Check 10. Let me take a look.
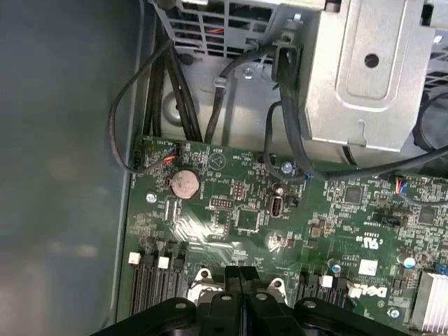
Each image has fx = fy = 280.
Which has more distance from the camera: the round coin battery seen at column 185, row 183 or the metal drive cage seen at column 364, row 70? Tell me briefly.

The round coin battery, by depth.

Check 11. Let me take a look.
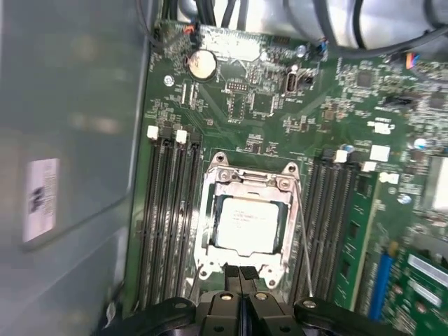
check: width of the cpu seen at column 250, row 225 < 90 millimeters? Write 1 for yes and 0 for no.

1

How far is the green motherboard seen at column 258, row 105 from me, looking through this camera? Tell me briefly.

213 millimeters, roughly.

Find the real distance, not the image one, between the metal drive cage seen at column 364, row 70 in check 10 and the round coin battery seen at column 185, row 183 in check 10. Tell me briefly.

About 130 millimeters, straight-line.

